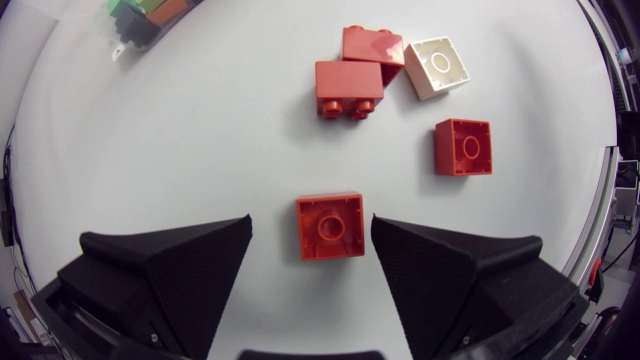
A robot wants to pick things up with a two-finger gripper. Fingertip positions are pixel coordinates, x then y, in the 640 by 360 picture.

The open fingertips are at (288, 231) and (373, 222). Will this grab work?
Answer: Yes

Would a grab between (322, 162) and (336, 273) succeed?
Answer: Yes

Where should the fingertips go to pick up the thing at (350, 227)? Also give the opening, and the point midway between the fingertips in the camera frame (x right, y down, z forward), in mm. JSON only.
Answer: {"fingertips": [[281, 223], [378, 216]], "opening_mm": 55, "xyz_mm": [11, 32, 121]}

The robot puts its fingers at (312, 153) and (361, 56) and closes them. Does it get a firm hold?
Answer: No

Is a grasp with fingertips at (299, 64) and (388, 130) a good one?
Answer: Yes

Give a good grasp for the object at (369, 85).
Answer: [[313, 54], [396, 109]]

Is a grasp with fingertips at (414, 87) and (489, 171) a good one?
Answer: No

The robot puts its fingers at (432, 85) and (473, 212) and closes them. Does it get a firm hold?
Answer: No

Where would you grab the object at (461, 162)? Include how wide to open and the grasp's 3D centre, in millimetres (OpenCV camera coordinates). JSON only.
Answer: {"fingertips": [[423, 117], [482, 182]], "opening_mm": 62, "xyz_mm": [91, -7, 120]}

